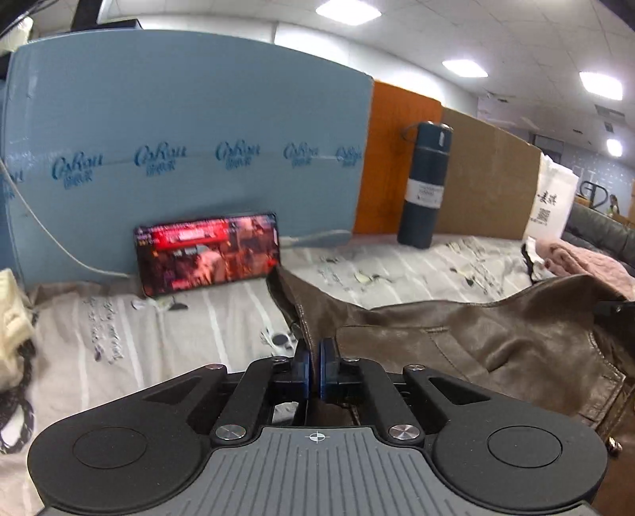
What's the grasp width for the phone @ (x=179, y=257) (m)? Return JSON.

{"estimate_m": 0.070}

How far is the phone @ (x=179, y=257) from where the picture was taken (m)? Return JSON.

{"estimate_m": 0.281}

